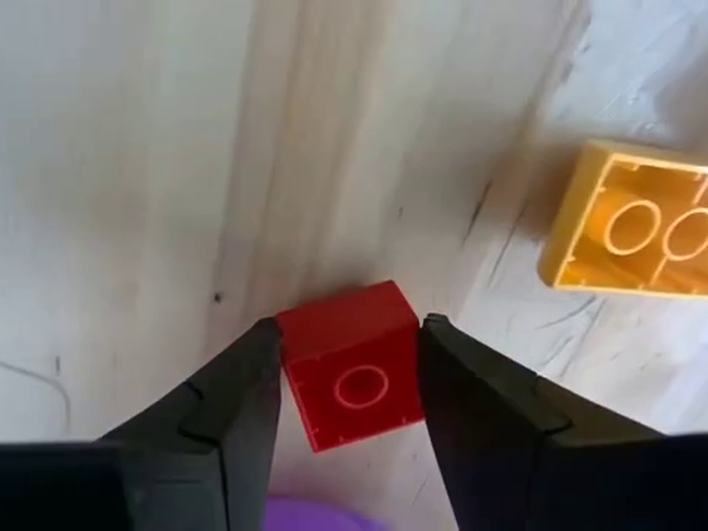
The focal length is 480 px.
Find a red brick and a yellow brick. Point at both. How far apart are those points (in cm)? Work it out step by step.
Red brick: pixel (353, 366), depth ≈ 10.4 cm
Yellow brick: pixel (667, 219), depth ≈ 10.9 cm
Gap in the image plane ≈ 7.9 cm
Depth gap = 10.9 − 10.4 = 0.5 cm
Total distance = √(gap in the image plane² + depth gap²) = √(7.9² + 0.5²) = 7.9 cm
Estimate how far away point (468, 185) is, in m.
0.119
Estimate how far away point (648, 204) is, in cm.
10.5
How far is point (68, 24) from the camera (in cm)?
9.1
